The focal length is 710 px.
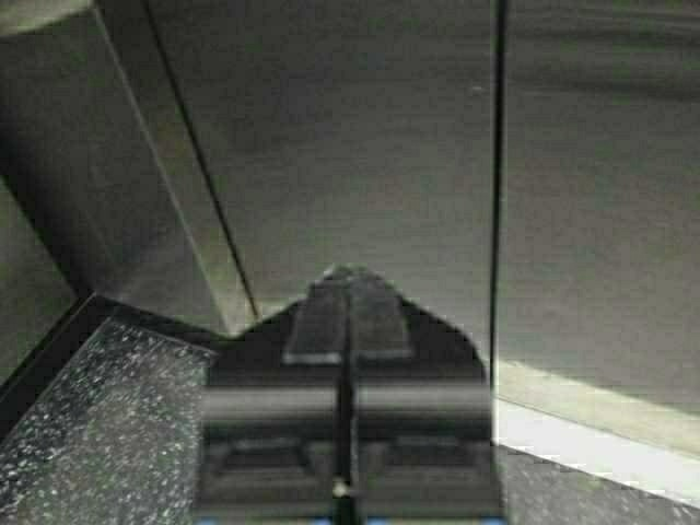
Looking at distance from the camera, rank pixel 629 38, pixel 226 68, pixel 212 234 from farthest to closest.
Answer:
1. pixel 212 234
2. pixel 226 68
3. pixel 629 38

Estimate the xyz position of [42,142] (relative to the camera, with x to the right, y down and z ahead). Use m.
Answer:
(-0.477, -0.144, 0.985)

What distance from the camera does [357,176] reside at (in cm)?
77.0

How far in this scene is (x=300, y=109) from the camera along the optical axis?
727 mm

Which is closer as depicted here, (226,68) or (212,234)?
(226,68)

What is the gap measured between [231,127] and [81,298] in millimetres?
616

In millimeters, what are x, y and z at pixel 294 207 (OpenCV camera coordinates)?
(-105, -46, 861)

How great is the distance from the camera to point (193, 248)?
1024 mm

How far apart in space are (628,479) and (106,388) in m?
0.85

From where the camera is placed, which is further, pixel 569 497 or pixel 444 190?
pixel 569 497

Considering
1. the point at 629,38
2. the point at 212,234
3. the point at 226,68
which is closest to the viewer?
the point at 629,38

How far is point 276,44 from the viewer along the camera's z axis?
2.204ft

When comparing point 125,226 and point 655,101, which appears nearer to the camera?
point 655,101

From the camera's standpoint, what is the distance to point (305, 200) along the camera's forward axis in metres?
0.84

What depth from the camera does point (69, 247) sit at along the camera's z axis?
1.21 metres

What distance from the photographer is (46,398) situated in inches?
47.34

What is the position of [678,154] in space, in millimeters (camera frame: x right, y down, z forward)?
(246, -75, 580)

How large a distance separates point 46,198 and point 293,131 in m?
0.56

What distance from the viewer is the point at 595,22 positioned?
0.53 m

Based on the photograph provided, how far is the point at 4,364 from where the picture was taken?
1078 millimetres

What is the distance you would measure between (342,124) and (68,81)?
375mm

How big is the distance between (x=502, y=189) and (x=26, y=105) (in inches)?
25.58

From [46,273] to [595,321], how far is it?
85.2cm
